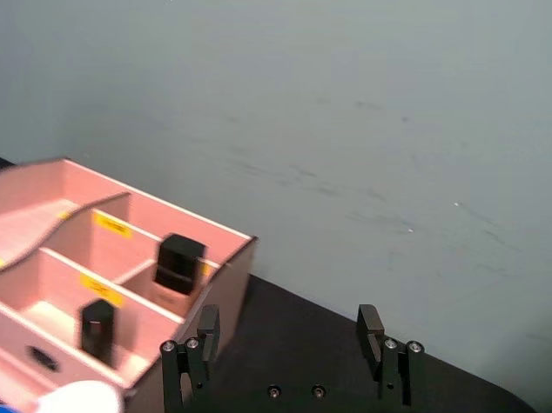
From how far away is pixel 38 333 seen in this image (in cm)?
24.8

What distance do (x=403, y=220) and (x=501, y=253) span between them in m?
0.119

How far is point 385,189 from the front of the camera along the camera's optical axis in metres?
0.442

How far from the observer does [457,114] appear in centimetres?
38.9

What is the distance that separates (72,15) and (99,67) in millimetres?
89

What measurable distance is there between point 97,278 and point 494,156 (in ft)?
1.411

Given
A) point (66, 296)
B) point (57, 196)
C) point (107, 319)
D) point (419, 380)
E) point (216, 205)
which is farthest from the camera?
point (216, 205)

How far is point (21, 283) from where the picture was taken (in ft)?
0.996

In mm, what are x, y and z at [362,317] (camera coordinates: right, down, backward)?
(39, 50, -152)

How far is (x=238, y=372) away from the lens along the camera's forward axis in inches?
14.31

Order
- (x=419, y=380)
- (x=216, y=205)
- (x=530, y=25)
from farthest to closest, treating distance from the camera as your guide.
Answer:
(x=216, y=205) > (x=530, y=25) > (x=419, y=380)

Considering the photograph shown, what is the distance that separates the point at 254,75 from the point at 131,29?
0.214 metres

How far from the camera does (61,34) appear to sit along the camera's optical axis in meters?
0.557

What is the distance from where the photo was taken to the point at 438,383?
421 millimetres

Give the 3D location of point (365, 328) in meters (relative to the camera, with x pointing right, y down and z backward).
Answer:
(0.039, 0.053, -0.149)

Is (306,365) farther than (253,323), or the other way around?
(253,323)

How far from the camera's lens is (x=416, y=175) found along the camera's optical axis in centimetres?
42.4

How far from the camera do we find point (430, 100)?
395 mm

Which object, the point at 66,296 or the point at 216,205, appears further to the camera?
the point at 216,205

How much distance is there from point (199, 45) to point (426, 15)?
0.951 ft

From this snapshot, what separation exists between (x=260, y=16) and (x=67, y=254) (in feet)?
1.182

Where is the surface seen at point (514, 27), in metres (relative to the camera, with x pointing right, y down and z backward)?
(0.244, -0.183, -0.349)

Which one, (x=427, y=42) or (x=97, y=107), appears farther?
(x=97, y=107)
